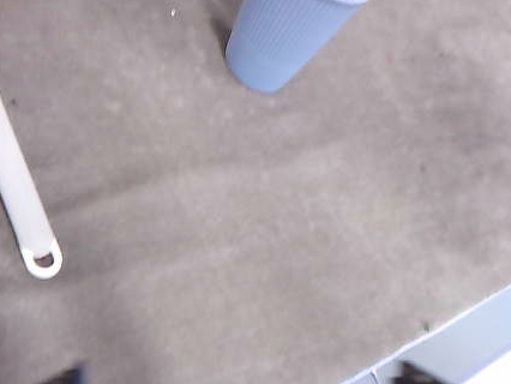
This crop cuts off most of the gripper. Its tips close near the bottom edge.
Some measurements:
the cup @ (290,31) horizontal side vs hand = right
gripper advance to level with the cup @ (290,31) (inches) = 10.9
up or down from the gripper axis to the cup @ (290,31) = up
